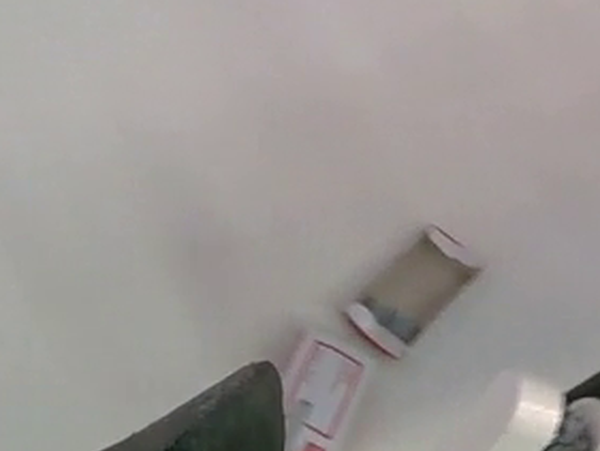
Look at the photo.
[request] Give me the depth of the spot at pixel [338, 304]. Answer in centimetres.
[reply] 48.3
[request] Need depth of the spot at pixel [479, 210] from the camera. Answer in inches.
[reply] 21.0
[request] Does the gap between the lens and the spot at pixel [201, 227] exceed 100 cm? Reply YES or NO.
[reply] NO
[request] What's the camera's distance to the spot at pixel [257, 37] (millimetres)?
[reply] 576
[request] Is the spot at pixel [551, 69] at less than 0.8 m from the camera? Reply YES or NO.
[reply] YES
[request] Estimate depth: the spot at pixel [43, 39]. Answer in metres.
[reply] 0.545
